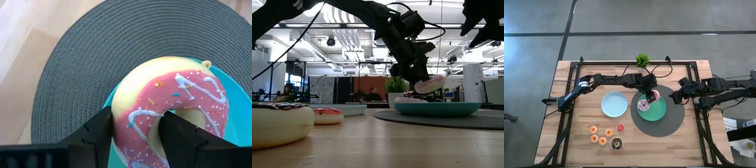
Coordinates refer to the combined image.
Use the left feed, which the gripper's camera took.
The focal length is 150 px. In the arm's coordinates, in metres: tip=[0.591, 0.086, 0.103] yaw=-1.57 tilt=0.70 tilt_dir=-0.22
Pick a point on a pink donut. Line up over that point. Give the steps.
Pink donut: pixel (178, 106)
Going straight down, the gripper lands at: (137, 113)
Gap right in the picture ≈ 0.018 m
Gap up in the picture ≈ 0.000 m
Picture right, in the arm's axes = (cos(yaw), sin(yaw)) = (cos(-1.57), sin(-1.57)) = (0.001, -1.000)
Picture up, in the arm's axes = (-sin(yaw), cos(yaw)) = (1.000, 0.001)
Move = gap right × picture right + gap up × picture up = 0.018 × (0.001, -1.000) + 0.000 × (1.000, 0.001) = (0.000, -0.018) m
Goal = tip + move = (0.591, 0.086) + (0.000, -0.018) = (0.591, 0.068) m
Length of the move = √(0.000² + (-0.018)²) = 0.018 m
Lined up already (within 0.02 m)? 0.018 < 0.02, so yes
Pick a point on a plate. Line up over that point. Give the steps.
Plate: pixel (247, 114)
Going straight down, the gripper lands at: (137, 113)
Gap right in the picture ≈ 0.157 m
Gap up in the picture ≈ 0.012 m
Picture right, in the arm's axes = (cos(yaw), sin(yaw)) = (cos(-1.57), sin(-1.57)) = (0.001, -1.000)
Picture up, in the arm's axes = (-sin(yaw), cos(yaw)) = (1.000, 0.001)
Move = gap right × picture right + gap up × picture up = 0.157 × (0.001, -1.000) + 0.012 × (1.000, 0.001) = (0.012, -0.157) m
Goal = tip + move = (0.591, 0.086) + (0.012, -0.157) = (0.603, -0.071) m
Length of the move = √(0.012² + (-0.157)²) = 0.157 m
Lined up already (within 0.02 m)? 0.157 ≥ 0.02, so no
